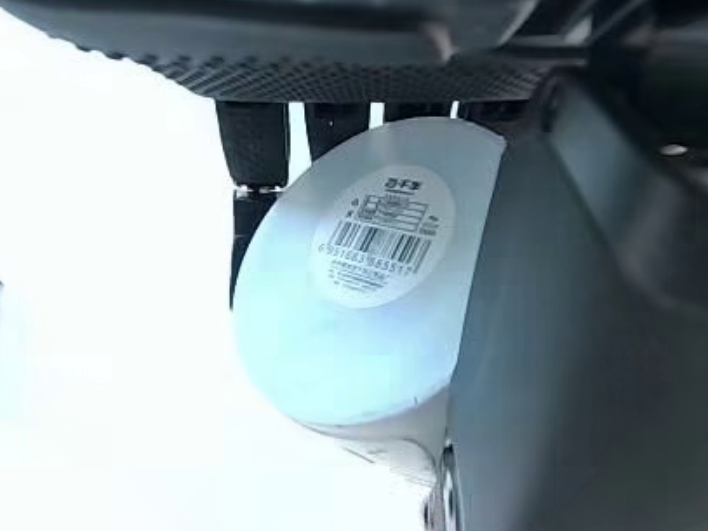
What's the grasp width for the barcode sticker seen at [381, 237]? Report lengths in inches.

Maybe 1.3 in.

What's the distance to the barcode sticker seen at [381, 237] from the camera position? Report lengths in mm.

Roughly 104 mm from the viewpoint.

